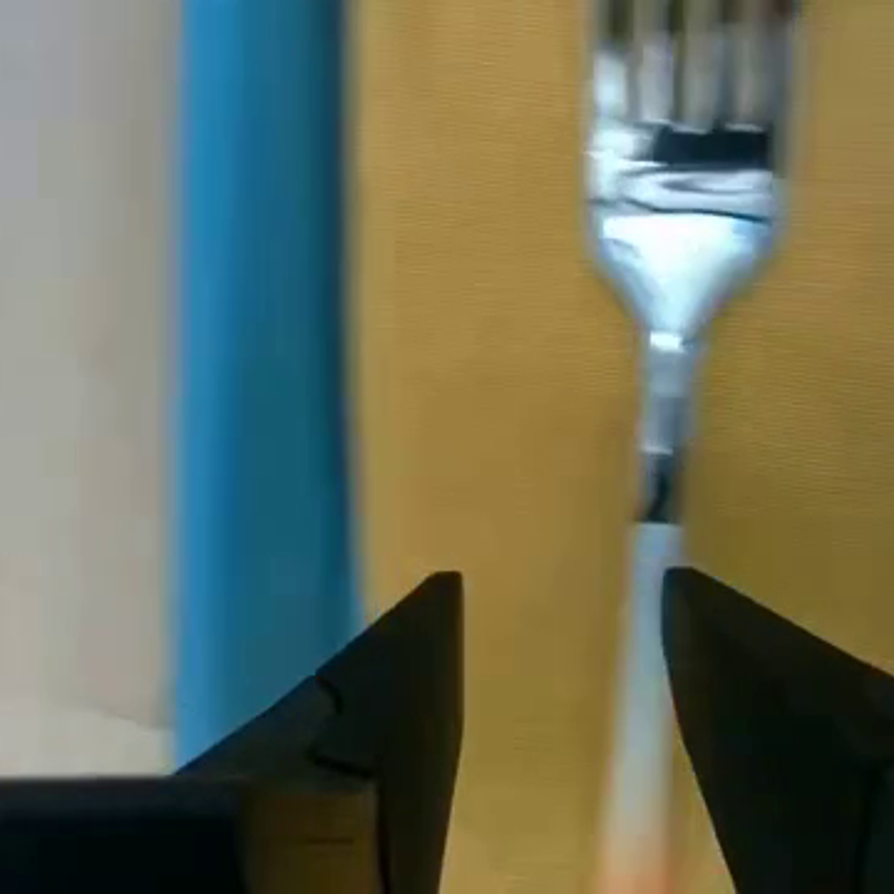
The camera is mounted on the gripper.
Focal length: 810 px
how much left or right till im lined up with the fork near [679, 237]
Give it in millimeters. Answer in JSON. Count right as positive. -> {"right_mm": 17}
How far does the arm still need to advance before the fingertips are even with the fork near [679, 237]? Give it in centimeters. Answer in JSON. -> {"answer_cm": 1.8}
